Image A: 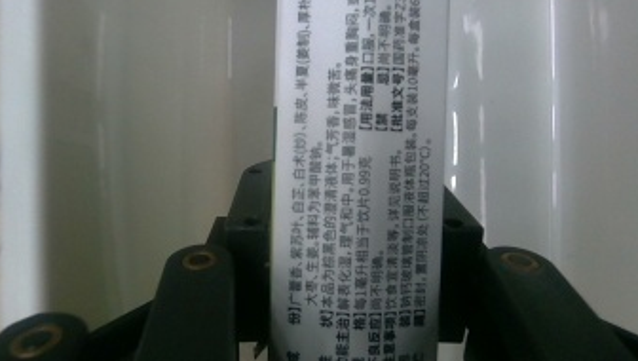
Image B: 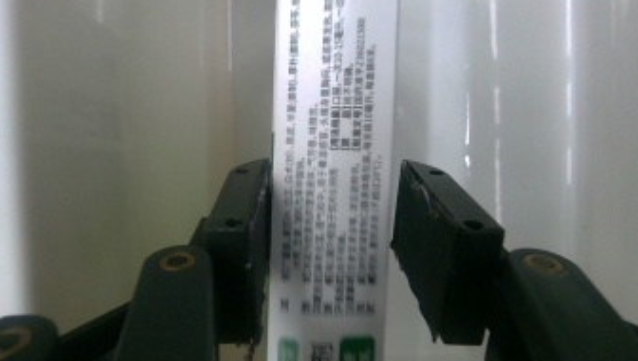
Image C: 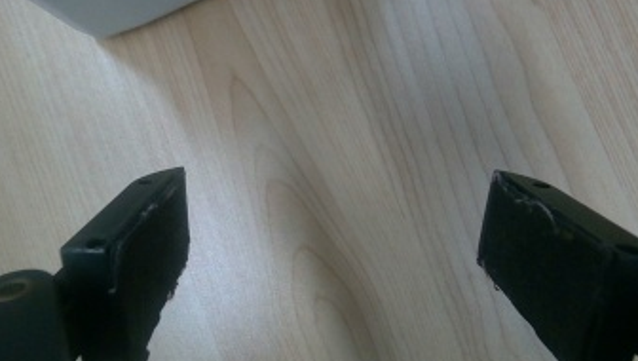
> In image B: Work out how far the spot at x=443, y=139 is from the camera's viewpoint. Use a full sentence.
From where the picture was taken, the spot at x=443, y=139 is about 21.3 cm away.
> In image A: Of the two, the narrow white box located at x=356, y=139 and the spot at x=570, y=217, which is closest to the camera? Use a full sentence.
Between the narrow white box located at x=356, y=139 and the spot at x=570, y=217, the lens is nearest to the narrow white box located at x=356, y=139.
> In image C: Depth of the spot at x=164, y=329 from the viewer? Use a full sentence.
From the lens, the spot at x=164, y=329 is about 16.9 cm away.
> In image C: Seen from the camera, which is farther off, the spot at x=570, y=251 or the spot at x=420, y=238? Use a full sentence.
Seen from the camera, of the spot at x=570, y=251 and the spot at x=420, y=238 the further one is the spot at x=420, y=238.
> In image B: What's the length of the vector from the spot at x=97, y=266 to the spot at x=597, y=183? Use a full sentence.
The distance from the spot at x=97, y=266 to the spot at x=597, y=183 is 26.9 cm.
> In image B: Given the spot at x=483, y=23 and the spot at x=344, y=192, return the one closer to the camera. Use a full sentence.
Looking at the spot at x=483, y=23 and the spot at x=344, y=192, the camera sits closer to the spot at x=344, y=192.
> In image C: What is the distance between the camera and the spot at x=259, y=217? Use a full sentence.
From the lens, the spot at x=259, y=217 is about 17.1 cm away.
